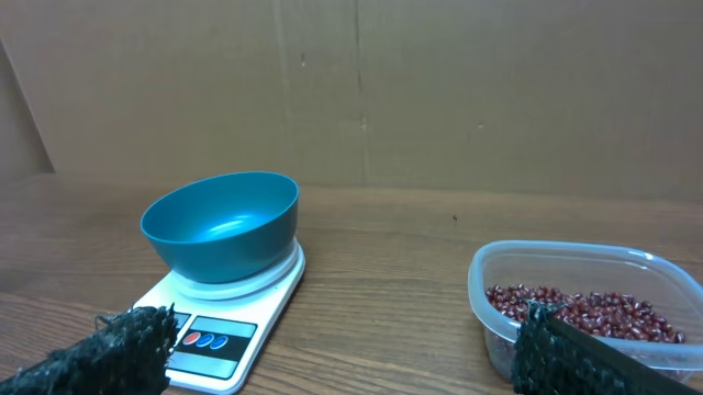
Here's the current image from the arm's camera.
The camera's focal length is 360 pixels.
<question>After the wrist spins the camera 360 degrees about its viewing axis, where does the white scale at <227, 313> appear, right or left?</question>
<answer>left</answer>
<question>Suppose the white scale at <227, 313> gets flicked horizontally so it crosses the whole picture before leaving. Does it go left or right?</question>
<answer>right</answer>
